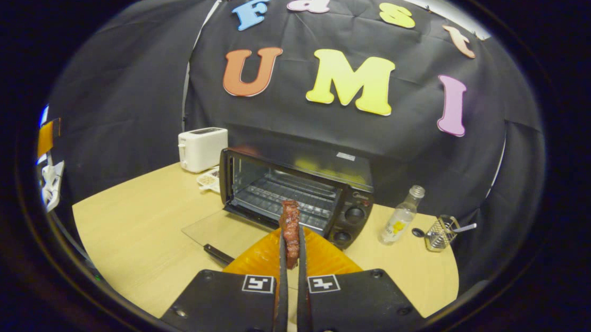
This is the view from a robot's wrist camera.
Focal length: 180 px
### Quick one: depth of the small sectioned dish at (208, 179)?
0.571 m

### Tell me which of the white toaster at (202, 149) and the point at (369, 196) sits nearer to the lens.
The point at (369, 196)

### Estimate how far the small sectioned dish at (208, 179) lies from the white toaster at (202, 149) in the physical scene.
0.147 m

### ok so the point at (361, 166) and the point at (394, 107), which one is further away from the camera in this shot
The point at (394, 107)

